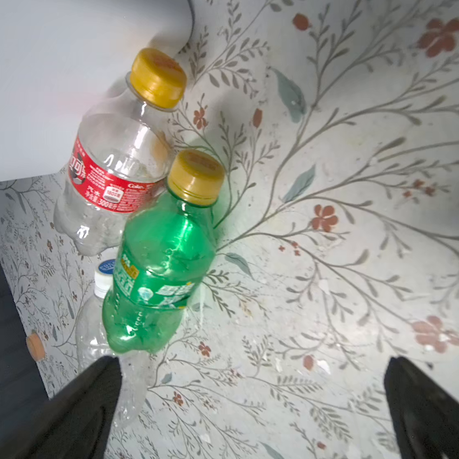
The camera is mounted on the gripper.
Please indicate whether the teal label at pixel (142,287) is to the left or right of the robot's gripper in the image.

Left.

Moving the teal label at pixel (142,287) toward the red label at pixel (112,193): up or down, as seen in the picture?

Up.

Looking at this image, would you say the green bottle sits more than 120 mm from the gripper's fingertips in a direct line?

Nope.

